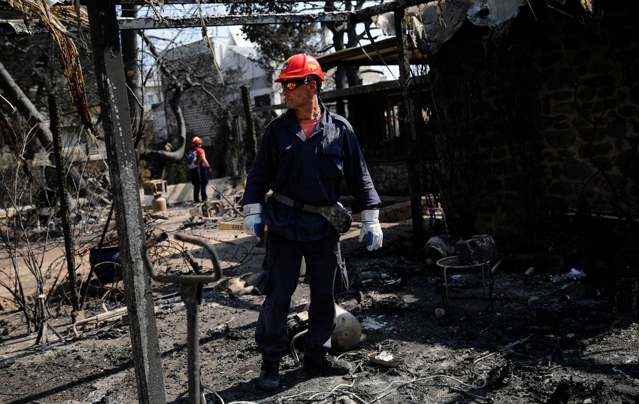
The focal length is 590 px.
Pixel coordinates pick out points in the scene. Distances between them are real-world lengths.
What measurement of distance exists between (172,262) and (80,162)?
6.37 m

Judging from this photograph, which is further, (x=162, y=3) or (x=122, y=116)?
(x=162, y=3)

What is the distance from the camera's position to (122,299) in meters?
7.06

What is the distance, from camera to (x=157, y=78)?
2470cm

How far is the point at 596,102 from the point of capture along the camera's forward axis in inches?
286

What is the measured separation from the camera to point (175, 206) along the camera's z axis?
62.7 ft

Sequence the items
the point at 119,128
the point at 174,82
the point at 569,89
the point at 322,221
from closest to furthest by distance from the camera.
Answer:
the point at 119,128 → the point at 322,221 → the point at 569,89 → the point at 174,82

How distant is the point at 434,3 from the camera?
7.50 metres

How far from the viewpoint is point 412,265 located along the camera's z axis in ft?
24.6

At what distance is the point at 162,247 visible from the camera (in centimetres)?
751

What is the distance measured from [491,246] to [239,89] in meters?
27.9

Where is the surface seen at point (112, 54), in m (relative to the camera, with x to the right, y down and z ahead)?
(-1.00, -0.71, 2.84)

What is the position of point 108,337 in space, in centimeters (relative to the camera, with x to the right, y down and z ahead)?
(-206, 132, 575)

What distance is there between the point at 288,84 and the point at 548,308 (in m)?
3.20

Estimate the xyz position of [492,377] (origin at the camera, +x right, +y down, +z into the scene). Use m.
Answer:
(1.14, 1.16, 3.92)

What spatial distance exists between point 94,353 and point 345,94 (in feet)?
39.8

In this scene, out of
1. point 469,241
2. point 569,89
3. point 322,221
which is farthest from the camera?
point 569,89

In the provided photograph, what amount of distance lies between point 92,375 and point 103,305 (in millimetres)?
1562

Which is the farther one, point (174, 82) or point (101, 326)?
point (174, 82)

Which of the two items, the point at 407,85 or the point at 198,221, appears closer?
the point at 407,85

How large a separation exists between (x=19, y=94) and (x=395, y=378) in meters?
13.7

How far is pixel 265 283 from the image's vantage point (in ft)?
13.6

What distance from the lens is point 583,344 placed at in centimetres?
446
